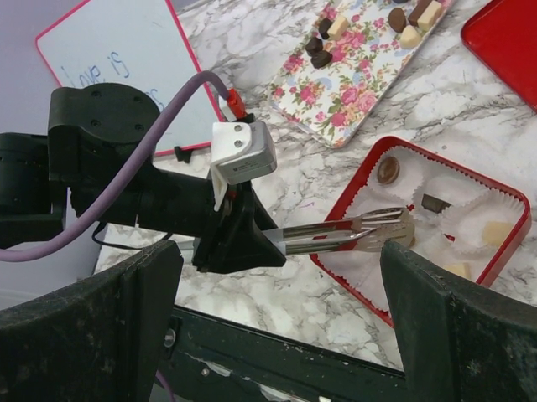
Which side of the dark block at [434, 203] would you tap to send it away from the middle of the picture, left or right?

Left

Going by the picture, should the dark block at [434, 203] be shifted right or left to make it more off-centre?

Right

